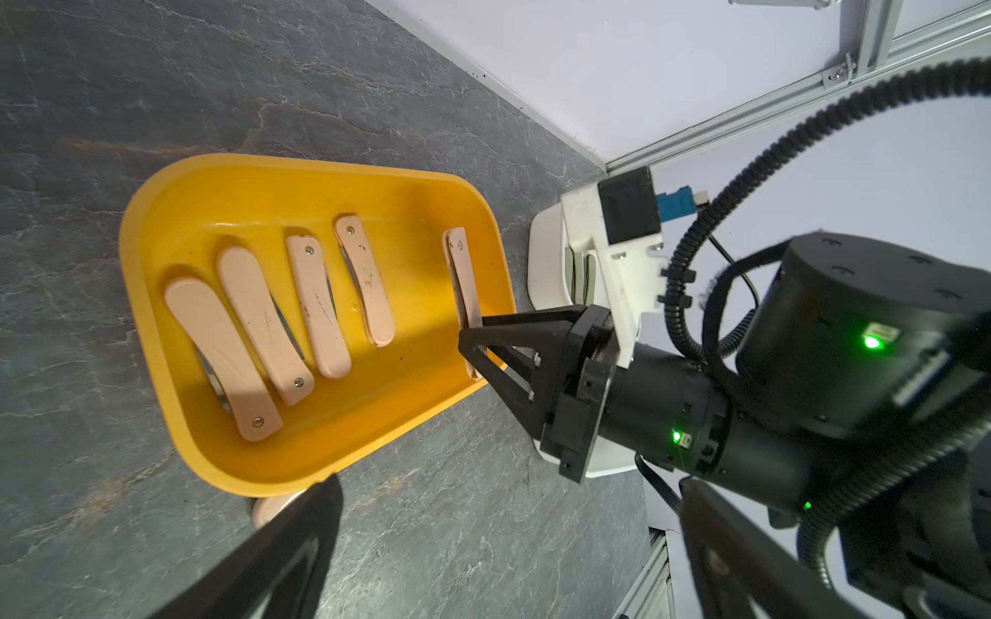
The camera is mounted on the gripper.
From where the fingers are now, what move reaches the yellow tub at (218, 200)? Give all three directions.
1: left: 6 inches, up: 2 inches, forward: 5 inches
2: right: 6 inches, down: 2 inches, forward: 5 inches
3: left: 6 inches, down: 2 inches, forward: 5 inches
4: right: 6 inches, up: 2 inches, forward: 5 inches
1
